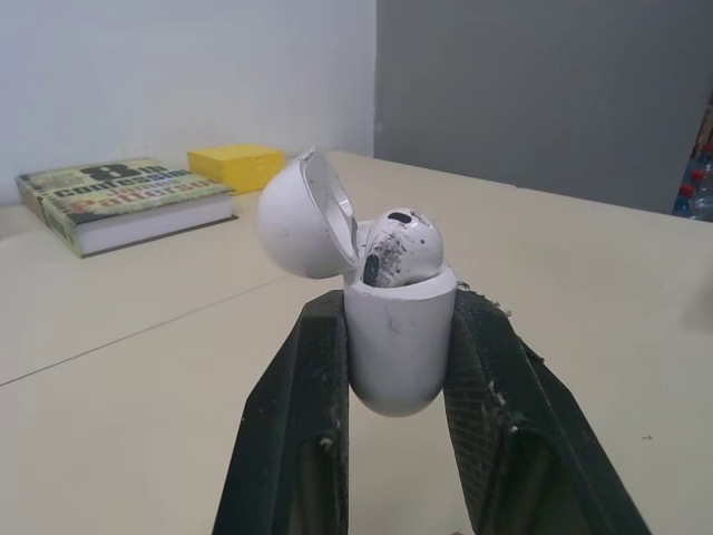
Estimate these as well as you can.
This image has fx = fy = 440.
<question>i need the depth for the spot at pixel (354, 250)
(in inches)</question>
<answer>2.9</answer>
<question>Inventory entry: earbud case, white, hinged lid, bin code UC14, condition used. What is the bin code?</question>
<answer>UC14</answer>
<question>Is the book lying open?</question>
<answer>No, it's closed.</answer>
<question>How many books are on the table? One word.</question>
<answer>One</answer>
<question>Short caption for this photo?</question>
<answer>A gripper holds an open white earbud case above a pale table.</answer>
